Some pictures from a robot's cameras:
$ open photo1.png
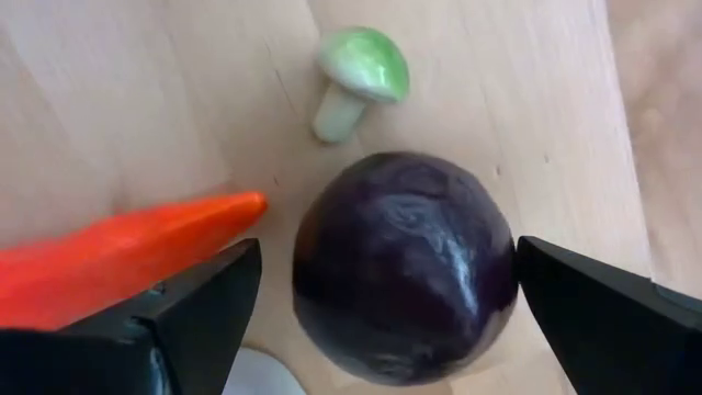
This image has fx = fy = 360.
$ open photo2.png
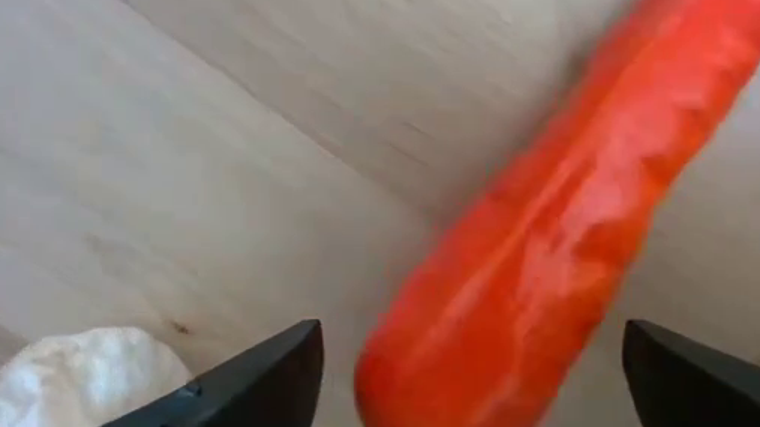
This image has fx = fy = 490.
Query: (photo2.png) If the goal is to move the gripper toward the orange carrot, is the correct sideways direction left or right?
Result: right
